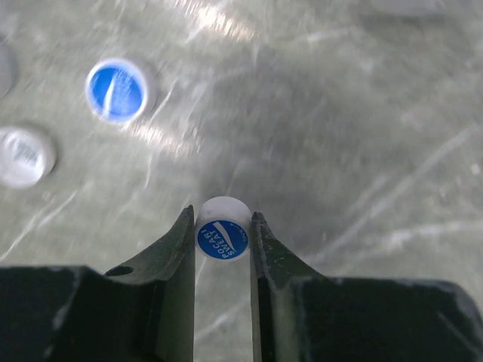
Which side of the loose blue cap at (117, 90), right or left as the camera sees it, would you poke so that it slides closer to the white bottle cap at (223, 235)? Answer: Left
If I draw an arrow from the gripper to the loose blue cap at (117, 90), does it point right or left? Answer: Left
